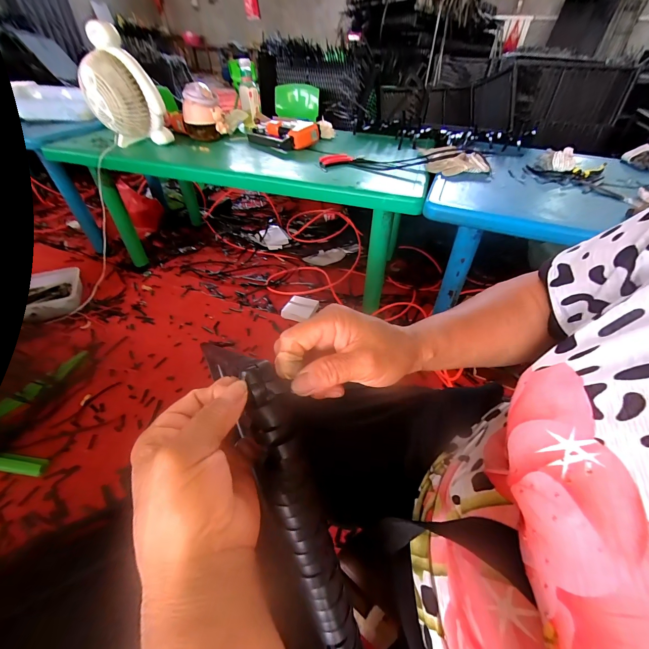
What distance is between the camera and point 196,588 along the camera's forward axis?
134 millimetres

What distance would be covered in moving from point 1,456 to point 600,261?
118.6 centimetres

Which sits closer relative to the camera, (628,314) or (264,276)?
(628,314)

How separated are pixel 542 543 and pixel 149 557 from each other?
20.2 cm

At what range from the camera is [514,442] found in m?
0.216

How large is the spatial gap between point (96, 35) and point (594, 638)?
1344 mm

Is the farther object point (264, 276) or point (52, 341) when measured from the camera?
point (264, 276)

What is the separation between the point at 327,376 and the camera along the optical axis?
8.14 inches

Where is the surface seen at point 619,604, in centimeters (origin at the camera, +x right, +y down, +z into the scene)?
(12.7, 12.0, 13.3)

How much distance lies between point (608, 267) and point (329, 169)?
0.806 m

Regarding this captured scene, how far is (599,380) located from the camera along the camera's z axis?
7.03 inches

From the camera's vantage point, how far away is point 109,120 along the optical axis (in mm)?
931

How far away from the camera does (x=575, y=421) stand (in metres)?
0.180

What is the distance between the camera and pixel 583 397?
0.597ft

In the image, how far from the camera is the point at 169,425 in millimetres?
179

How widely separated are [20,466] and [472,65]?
2919 millimetres

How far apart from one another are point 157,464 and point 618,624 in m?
0.212

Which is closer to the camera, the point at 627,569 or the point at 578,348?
the point at 627,569

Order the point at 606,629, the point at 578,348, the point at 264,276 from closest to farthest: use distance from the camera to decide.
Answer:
the point at 606,629 < the point at 578,348 < the point at 264,276

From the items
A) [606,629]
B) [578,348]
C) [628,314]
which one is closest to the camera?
[606,629]

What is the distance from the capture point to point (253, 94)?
109.2cm

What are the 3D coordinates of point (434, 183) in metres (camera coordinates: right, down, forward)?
(0.290, -0.372, 0.815)

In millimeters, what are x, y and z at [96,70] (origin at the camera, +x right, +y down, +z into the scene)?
(-625, -697, 846)
